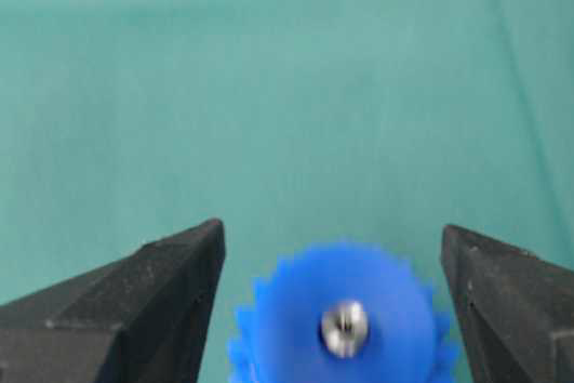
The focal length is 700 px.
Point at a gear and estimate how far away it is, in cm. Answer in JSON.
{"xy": [343, 380], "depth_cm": 17.5}
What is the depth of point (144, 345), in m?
0.10
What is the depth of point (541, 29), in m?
0.29
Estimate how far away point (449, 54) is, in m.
0.28
